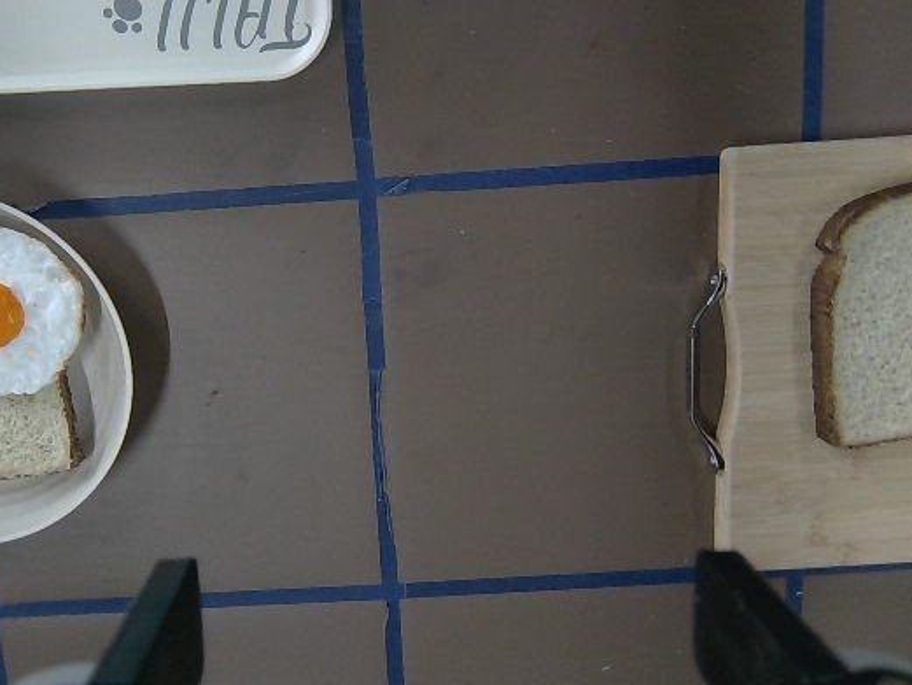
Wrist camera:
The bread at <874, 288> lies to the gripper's right.
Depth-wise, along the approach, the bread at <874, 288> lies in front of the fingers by 26.4 centimetres.
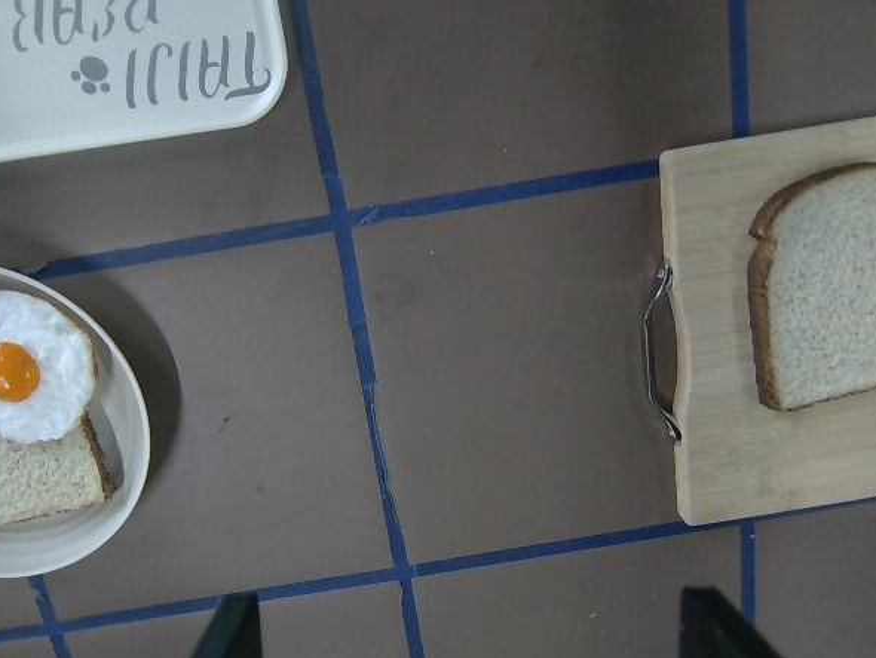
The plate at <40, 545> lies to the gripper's left.
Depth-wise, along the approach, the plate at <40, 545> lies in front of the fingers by 27.0 centimetres.
